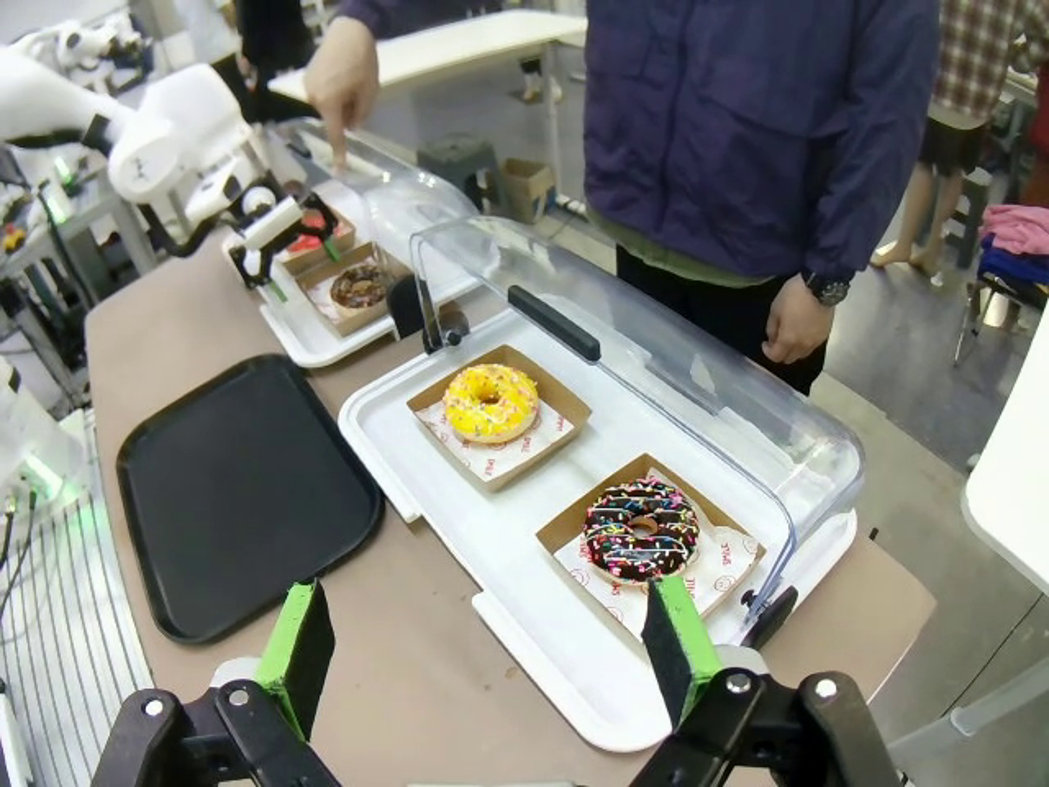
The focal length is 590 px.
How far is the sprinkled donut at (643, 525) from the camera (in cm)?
47.5
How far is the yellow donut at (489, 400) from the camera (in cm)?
57.7
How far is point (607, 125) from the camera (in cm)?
64.0
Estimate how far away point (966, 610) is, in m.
1.15
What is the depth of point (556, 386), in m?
0.59
